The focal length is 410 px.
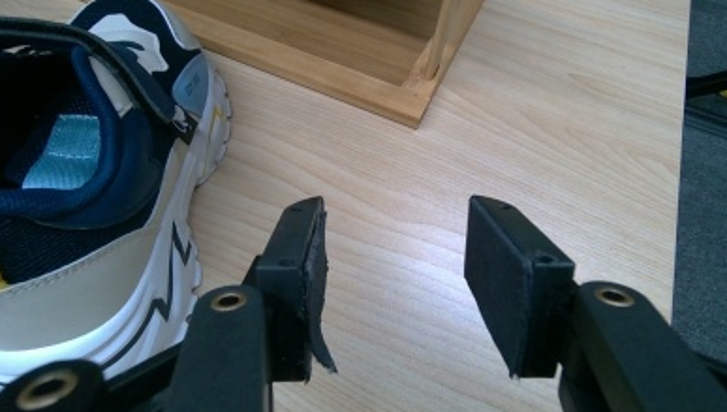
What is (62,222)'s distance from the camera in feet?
0.390

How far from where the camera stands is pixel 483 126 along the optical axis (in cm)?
26.3

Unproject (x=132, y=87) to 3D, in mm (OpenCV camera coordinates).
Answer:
(-89, -46, 156)

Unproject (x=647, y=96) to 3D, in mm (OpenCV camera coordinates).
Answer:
(202, -78, 287)

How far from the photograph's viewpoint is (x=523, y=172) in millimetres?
246

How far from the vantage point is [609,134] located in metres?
0.266

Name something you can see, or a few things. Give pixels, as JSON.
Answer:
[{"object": "shoe", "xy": [68, 183]}]

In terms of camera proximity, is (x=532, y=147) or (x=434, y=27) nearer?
(x=532, y=147)

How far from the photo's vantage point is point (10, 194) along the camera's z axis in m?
0.107

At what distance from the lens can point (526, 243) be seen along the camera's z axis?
0.079 m

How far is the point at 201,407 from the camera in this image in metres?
0.049

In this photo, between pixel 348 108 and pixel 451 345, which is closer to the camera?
pixel 451 345

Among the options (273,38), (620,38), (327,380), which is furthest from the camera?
(620,38)

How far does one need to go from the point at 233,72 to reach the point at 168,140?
0.386 ft

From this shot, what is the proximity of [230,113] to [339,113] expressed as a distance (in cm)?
6.8

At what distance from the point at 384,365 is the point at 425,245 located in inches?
2.55

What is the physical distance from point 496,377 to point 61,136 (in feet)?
0.711

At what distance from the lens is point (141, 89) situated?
15.5 cm
